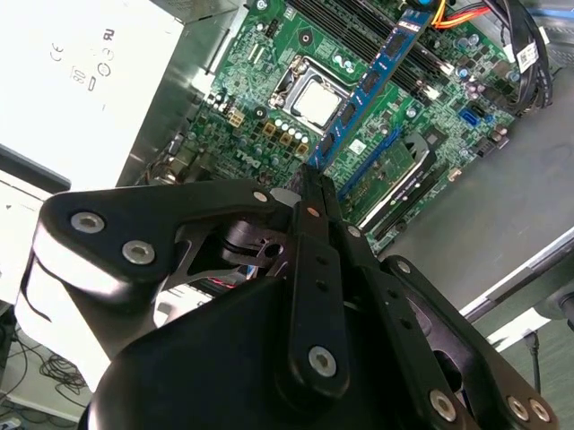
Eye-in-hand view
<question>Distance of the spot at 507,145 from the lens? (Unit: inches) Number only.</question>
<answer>12.2</answer>
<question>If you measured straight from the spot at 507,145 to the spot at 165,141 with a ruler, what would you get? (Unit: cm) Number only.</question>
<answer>29.9</answer>
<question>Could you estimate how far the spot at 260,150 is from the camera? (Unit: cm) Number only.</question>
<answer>33.9</answer>
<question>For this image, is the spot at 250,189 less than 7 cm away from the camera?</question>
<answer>no</answer>
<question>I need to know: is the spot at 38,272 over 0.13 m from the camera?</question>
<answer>no</answer>
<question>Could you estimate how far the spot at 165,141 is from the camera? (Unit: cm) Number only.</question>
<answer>30.6</answer>
